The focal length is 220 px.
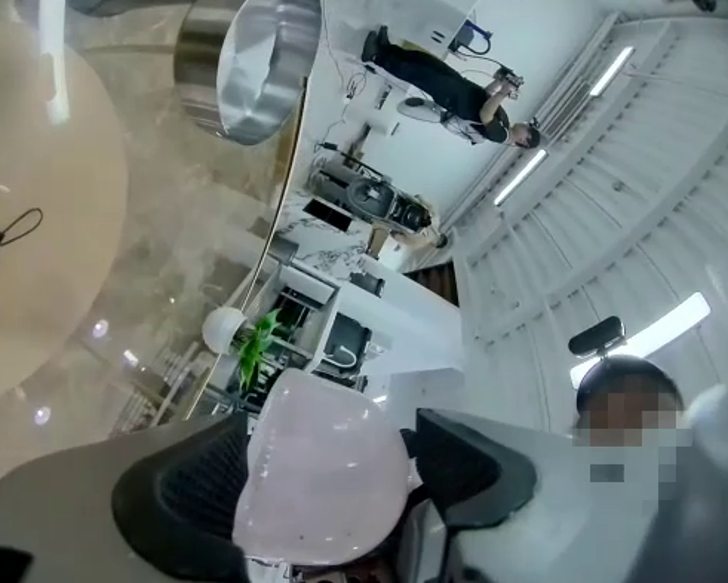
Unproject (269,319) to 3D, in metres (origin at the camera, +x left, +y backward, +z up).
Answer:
(0.120, -0.266, -0.035)

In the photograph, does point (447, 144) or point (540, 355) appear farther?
point (447, 144)

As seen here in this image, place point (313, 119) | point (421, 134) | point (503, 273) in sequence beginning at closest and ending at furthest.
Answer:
point (313, 119)
point (503, 273)
point (421, 134)

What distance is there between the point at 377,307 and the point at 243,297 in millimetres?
1929

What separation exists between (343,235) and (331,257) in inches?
9.54

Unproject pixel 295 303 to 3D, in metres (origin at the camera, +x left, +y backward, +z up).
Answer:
(0.650, -2.074, -0.111)

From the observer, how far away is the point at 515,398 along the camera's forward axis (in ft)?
6.92

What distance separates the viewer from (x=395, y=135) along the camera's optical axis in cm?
421.8

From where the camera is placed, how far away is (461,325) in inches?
127.74

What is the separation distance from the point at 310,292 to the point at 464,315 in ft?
7.74

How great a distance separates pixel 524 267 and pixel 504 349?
1.22 m

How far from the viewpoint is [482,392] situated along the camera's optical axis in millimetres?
2389

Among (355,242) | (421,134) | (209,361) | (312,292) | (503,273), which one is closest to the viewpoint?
(209,361)

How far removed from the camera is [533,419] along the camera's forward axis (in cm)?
179.3

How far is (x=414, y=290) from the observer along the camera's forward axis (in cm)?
314.9

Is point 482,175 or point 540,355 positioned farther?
point 482,175

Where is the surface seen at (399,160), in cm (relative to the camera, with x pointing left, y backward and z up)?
(-81.9, -458.8, 285.6)

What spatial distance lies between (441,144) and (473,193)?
1221 mm

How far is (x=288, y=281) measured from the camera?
6.841 ft

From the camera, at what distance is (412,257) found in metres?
6.21

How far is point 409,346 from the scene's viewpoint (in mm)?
2493

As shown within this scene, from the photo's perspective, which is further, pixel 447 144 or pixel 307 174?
pixel 447 144

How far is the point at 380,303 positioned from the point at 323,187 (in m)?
1.39
